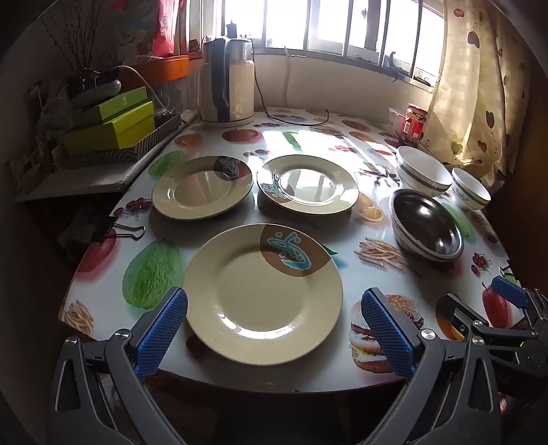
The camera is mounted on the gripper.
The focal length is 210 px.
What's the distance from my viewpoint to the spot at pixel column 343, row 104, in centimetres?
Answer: 63.8
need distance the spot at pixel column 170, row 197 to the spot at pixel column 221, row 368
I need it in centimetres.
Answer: 23.1
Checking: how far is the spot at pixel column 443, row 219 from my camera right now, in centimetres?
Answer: 24.2
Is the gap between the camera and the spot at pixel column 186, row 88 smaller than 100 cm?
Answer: yes
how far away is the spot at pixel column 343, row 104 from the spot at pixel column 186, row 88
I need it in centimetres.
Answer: 57.7
